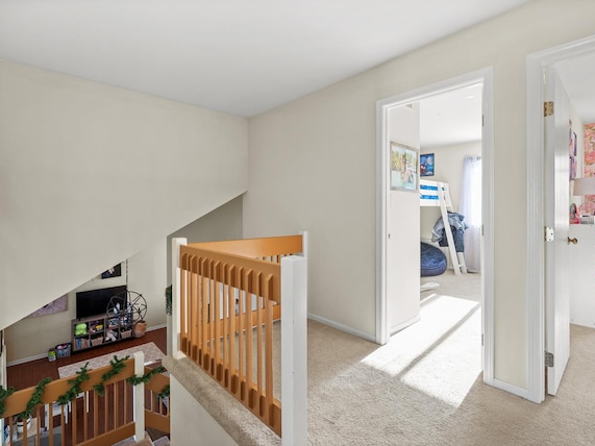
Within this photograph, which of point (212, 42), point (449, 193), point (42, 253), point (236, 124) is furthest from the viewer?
point (449, 193)

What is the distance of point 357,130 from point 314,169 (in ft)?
1.99

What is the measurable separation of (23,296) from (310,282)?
245cm

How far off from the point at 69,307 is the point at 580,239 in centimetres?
763

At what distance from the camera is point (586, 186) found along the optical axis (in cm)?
317

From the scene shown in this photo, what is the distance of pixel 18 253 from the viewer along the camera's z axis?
2604mm

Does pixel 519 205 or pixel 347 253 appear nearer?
pixel 519 205

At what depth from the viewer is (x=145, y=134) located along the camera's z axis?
3.27 meters

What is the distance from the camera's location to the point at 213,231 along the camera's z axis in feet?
18.1

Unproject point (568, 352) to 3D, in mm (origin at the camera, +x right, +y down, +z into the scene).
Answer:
(1910, 915, 2307)

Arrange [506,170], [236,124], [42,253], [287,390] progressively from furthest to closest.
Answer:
[236,124]
[42,253]
[506,170]
[287,390]

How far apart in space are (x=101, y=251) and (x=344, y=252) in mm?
2260

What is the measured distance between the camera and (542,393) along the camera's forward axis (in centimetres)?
180

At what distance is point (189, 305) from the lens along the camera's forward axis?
2.07 metres

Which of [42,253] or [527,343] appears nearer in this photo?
[527,343]

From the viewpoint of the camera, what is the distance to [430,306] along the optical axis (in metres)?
3.65

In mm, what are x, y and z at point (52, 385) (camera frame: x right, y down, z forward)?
(-2028, 1340, 2639)

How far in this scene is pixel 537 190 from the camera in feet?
5.96

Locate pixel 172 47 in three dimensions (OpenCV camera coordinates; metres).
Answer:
(-0.93, -1.30, 2.37)

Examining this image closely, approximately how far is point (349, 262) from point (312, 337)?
0.72 meters

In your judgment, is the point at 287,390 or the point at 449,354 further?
the point at 449,354

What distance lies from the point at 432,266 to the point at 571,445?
157 inches

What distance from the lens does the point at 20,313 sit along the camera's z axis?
8.55ft
